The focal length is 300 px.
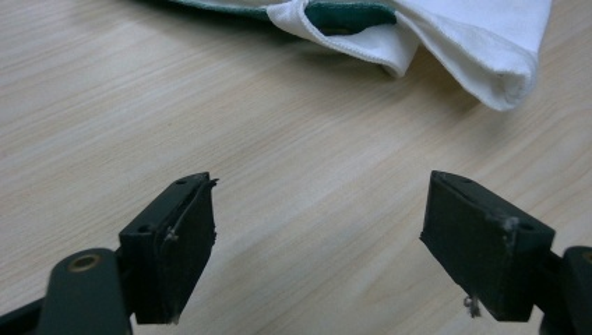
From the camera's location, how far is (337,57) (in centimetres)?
18.5

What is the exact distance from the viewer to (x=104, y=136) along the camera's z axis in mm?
151
